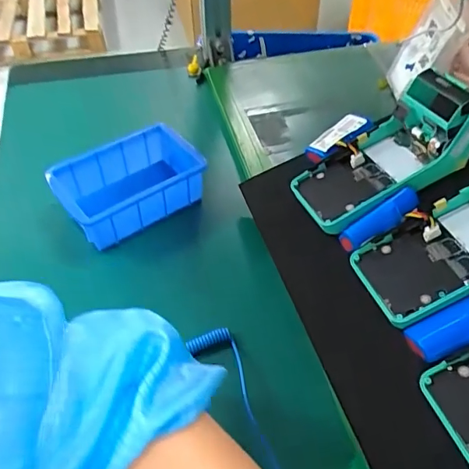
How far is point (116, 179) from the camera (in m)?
0.470
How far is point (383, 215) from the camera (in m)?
0.377
